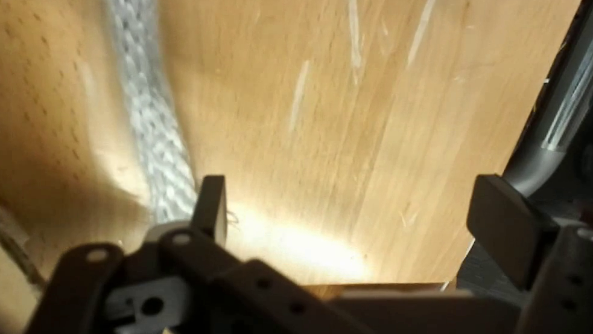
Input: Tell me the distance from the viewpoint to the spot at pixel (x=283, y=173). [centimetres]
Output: 20.5 cm
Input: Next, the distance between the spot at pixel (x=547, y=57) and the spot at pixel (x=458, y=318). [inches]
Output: 6.6 in
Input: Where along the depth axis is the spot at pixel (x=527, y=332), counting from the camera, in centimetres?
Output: 7.5 cm
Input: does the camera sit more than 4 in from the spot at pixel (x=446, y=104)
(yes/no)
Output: Yes
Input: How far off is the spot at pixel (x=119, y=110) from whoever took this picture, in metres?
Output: 0.172 m
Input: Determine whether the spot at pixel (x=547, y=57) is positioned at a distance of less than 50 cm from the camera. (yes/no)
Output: Yes
